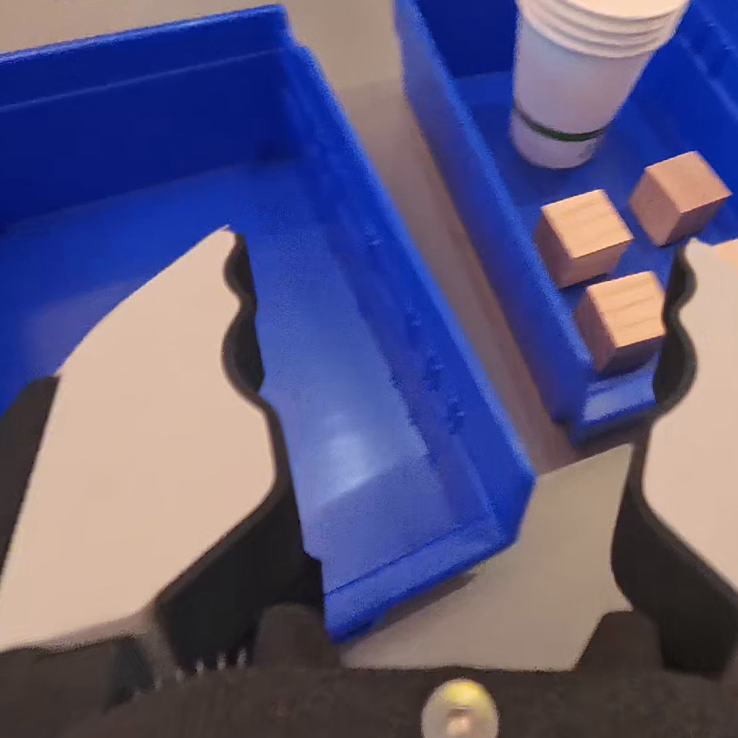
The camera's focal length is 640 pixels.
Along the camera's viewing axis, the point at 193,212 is 401 millimeters out.
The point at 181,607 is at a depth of 69 millimeters.
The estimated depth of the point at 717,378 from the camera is 83 millimeters.
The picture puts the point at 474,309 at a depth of 377 millimeters.
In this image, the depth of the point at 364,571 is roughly 324 millimeters.
